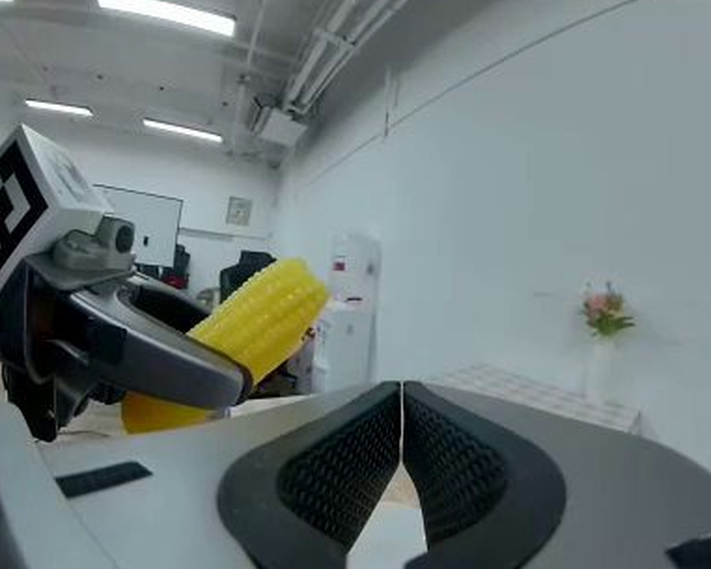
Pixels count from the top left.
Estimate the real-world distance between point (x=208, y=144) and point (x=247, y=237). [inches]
73.6

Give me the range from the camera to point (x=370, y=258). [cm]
180.3

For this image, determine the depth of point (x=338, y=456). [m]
0.078

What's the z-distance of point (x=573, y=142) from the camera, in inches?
27.3

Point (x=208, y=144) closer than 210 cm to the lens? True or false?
false

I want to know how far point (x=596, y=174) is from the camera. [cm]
63.7

